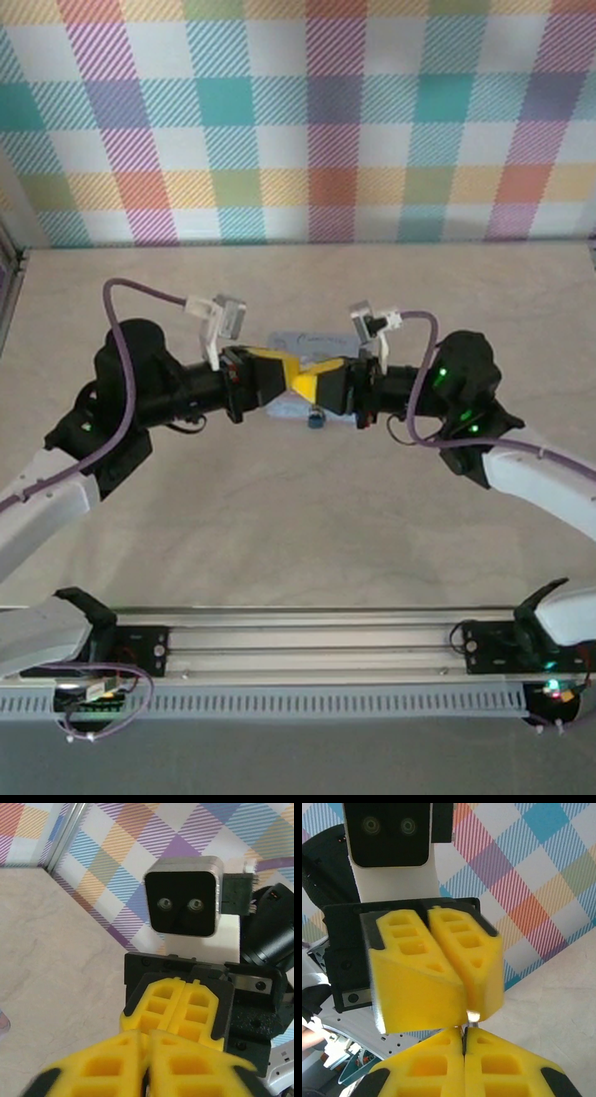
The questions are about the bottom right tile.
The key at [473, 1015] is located 1.9 centimetres from the end effector's fingertips.
